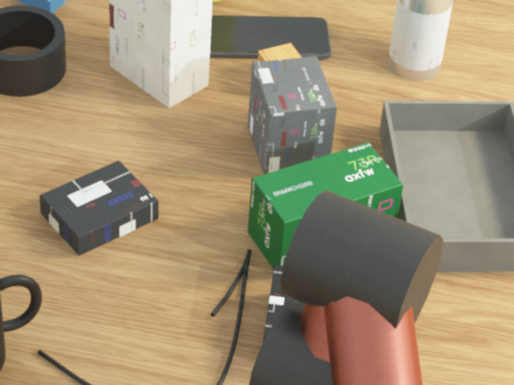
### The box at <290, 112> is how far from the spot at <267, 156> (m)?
0.06 meters

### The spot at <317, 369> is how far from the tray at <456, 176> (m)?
0.49 meters

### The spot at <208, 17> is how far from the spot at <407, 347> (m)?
0.59 meters

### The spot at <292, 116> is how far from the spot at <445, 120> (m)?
0.19 meters

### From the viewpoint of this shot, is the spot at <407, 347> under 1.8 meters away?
yes

